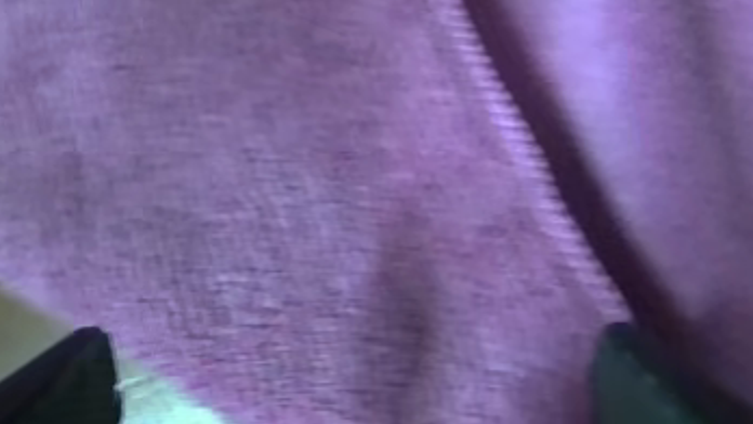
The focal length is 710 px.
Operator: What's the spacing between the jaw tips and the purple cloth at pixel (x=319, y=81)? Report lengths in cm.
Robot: 7.2
